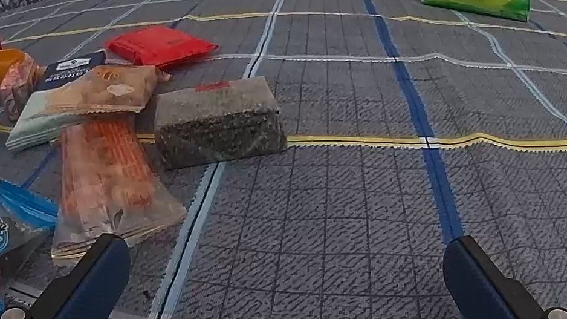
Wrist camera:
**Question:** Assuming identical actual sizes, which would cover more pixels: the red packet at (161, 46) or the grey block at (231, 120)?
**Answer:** The grey block.

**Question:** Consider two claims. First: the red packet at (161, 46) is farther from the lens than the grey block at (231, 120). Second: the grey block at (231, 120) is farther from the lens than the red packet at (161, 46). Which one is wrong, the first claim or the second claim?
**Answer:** The second claim.

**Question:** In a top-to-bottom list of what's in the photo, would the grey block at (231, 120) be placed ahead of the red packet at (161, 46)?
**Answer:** No.

